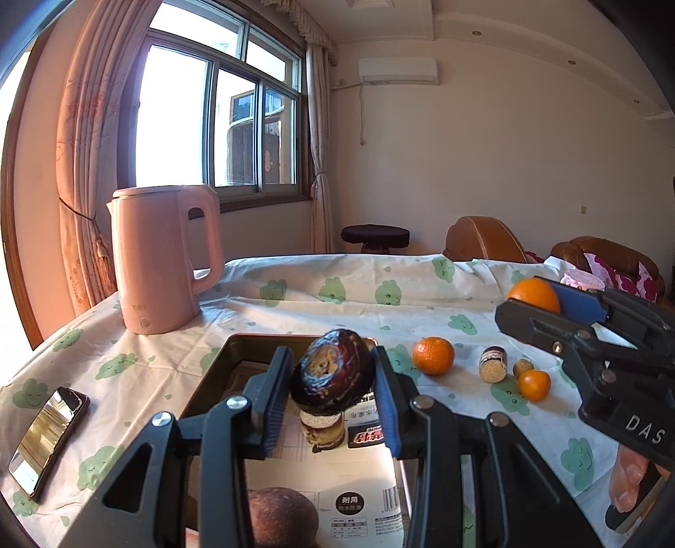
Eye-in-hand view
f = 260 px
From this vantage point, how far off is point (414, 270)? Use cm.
Around 43.8 centimeters.

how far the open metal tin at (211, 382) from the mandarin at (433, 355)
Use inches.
Straight line: 8.5 inches.

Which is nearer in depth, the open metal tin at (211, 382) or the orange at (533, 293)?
The nearer one is the orange.

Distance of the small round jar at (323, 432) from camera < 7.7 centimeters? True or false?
False.

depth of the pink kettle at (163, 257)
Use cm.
It's 30.8 centimeters away.

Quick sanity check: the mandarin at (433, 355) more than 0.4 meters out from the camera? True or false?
False.

